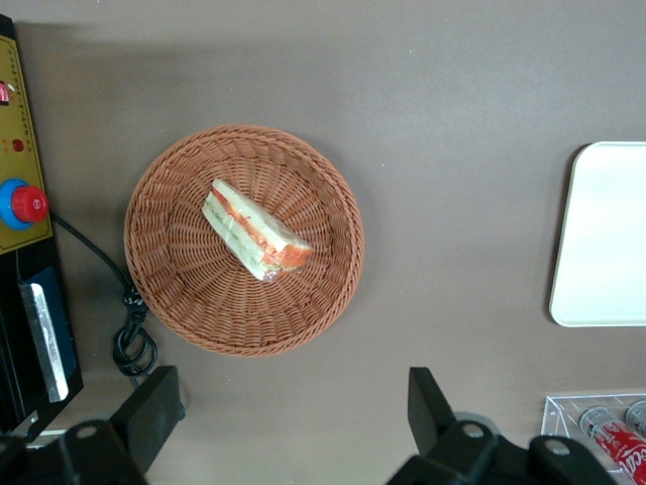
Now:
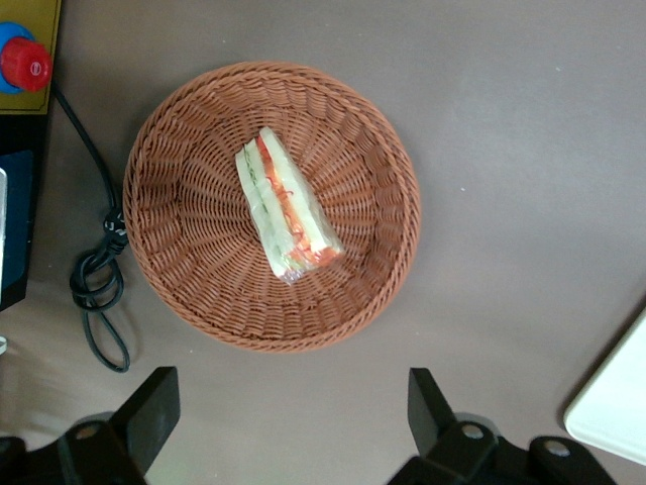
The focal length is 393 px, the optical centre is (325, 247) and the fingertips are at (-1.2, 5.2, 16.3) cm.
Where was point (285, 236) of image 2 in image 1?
[254, 248]
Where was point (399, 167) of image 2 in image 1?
[321, 168]
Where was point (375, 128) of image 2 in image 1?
[293, 147]
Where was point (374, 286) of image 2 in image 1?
[345, 265]
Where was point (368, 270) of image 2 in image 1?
[337, 255]
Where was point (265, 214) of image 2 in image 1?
[236, 240]
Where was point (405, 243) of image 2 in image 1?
[351, 222]
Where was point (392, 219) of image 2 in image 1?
[336, 209]
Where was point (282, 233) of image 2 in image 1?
[251, 247]
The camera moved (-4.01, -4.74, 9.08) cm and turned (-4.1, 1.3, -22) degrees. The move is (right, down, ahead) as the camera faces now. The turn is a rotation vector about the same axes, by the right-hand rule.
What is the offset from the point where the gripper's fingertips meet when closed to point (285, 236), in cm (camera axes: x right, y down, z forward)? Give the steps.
Match in image 1: (254, 248)
Lens distortion: small
Without the rotation = (254, 248) rotated by (4.1, -1.3, 22) degrees = (255, 192)
Parallax in y = 192 - 236 = -44 px
Pixels from centre = 192 - 247 = -55 px
Depth = (focal length * move down - pixels from centre * move ahead) / parallax = (393 * (-4.74) - (-55) * 9.08) / (-44) = (-1862.82 - (-499.4)) / (-44) = -1363.42 / (-44) = 31.0 cm
Right of the camera = (x - centre x) * depth / focal length = (285 - 325) * 31.0 / 393 = -3.2 cm
Down from the camera = (y - centre y) * depth / focal length = (236 - 247) * 31.0 / 393 = -0.9 cm
Offset = (right, down, depth) - fingertips = (-3.2, -0.9, 31.0) - (-1.2, 5.2, 16.3) = (-2.0, -6.1, 14.7) cm
Between the fingers? no
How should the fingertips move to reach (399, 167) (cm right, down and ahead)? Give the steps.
Match in image 1: (321, 168)
Lens distortion: small
Without the rotation = (321, 168) rotated by (4.1, -1.3, 22) degrees = (348, 142)
Parallax in x = 348 - 399 = -51 px
Pixels from centre = 348 - 325 = 23 px
Depth = (focal length * move right - pixels from centre * move ahead) / parallax = (393 * (-4.01) - 23 * 9.08) / (-51) = (-1575.93 - 208.84) / (-51) = -1784.77 / (-51) = 35.0 cm
Right of the camera = (x - centre x) * depth / focal length = (399 - 325) * 35.0 / 393 = 6.6 cm
Down from the camera = (y - centre y) * depth / focal length = (167 - 247) * 35.0 / 393 = -7.1 cm
Offset = (right, down, depth) - fingertips = (6.6, -7.1, 35.0) - (-1.2, 5.2, 16.3) = (7.8, -12.3, 18.7) cm
Between the fingers? no
